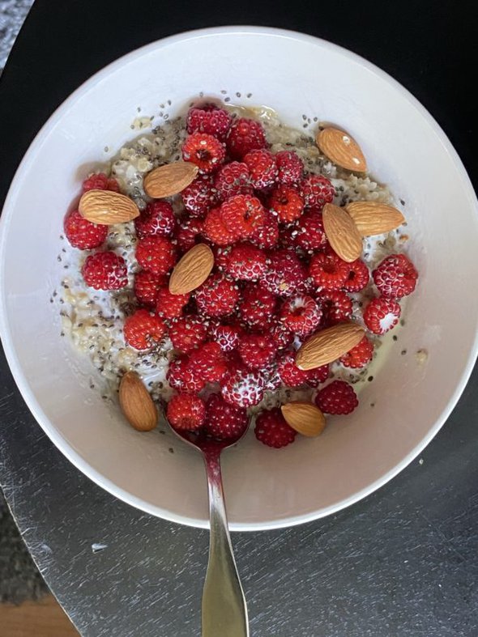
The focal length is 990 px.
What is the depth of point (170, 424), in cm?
32.1
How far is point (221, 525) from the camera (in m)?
0.298
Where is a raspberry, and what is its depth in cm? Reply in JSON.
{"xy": [284, 273], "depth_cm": 31.4}
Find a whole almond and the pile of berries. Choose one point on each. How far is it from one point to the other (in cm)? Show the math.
Whole almond: pixel (328, 345), depth ≈ 31.1 cm
Pile of berries: pixel (242, 282), depth ≈ 32.1 cm
Offset in the image plane ≈ 3.4 cm
Depth offset = 32.1 − 31.1 = 1.0 cm
Straight-line distance = √(offset in the image plane² + depth offset²) = √(3.4² + 1.0²) = 3.5 cm
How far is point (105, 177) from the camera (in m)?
0.318
